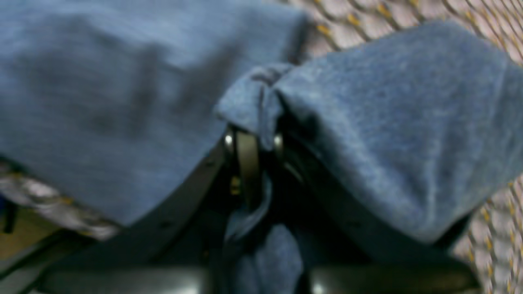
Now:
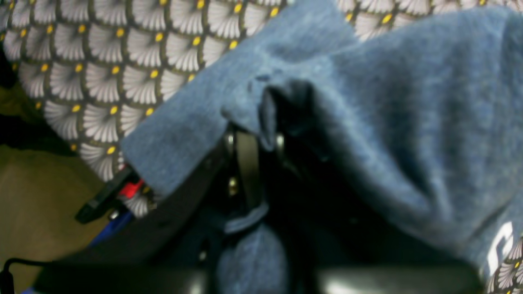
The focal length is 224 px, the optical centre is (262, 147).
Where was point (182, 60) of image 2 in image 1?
out of view
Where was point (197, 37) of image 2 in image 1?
out of view
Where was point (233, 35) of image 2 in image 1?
out of view
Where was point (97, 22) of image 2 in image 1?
out of view
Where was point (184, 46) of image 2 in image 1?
out of view
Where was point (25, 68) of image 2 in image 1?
out of view
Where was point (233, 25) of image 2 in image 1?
out of view
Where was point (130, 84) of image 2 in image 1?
out of view
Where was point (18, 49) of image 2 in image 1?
out of view
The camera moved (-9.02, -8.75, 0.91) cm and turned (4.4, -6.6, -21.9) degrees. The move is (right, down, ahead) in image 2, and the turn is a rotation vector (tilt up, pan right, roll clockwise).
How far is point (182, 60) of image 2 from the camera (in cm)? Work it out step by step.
Same point in image 1: out of view, so can't triangulate
Depth by eye: about 16.4 cm
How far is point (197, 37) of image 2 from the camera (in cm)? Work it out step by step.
Same point in image 1: out of view, so can't triangulate
Depth by eye: about 16.5 cm
